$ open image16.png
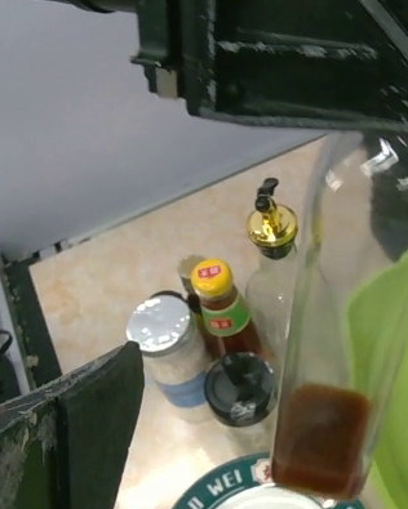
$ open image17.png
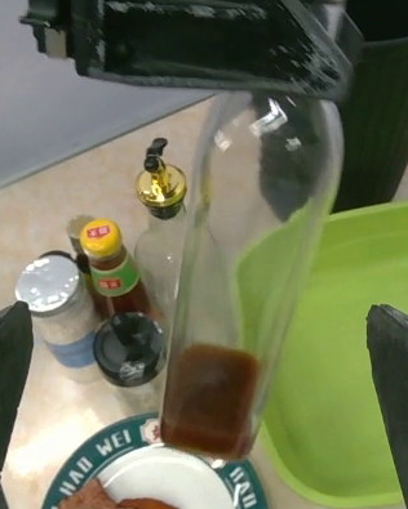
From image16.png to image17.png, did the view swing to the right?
yes
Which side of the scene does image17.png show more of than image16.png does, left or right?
right
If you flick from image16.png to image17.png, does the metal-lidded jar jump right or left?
left
